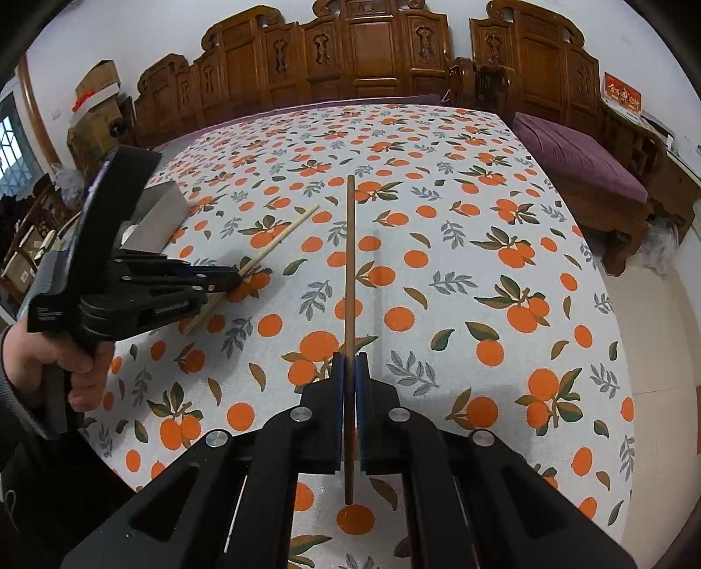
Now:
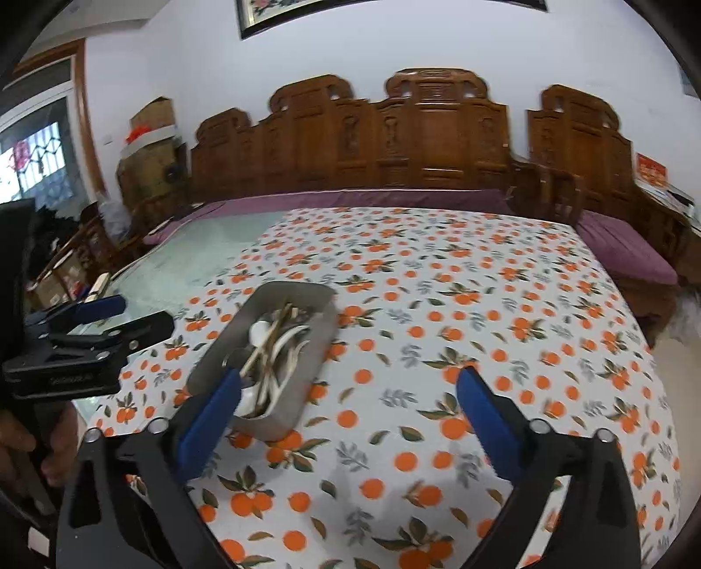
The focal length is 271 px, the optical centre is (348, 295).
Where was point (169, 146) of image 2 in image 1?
[114, 103]
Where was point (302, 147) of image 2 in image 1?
[236, 77]
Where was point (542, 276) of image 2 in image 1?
[425, 147]
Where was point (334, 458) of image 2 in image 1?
hidden
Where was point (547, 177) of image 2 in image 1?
[469, 67]
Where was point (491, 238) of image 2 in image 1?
[381, 121]
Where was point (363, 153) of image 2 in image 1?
[294, 73]
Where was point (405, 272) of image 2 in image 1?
[267, 160]
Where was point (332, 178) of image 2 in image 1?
[265, 101]
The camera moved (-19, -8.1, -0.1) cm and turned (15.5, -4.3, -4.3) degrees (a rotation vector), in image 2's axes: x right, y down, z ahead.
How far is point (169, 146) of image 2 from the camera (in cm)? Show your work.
In image 1: (114, 103)
Lens distortion: too large to triangulate
Depth by eye ≈ 151.2 cm
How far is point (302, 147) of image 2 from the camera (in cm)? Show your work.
In image 1: (236, 77)
Lens distortion: too large to triangulate
Depth by eye ≈ 134.7 cm
